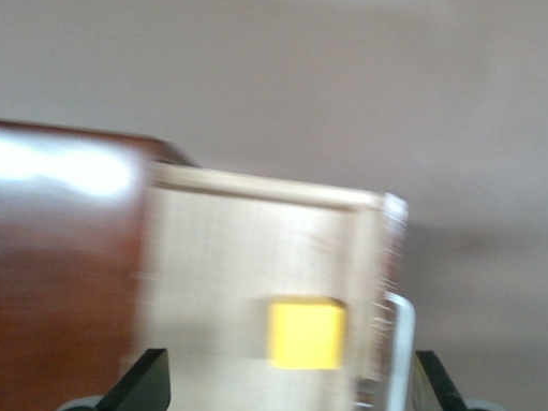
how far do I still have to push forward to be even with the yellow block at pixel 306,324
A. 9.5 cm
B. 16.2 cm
B
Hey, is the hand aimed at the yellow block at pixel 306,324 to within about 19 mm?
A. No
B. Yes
A
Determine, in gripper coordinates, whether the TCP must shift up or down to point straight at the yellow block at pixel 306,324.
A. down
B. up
A
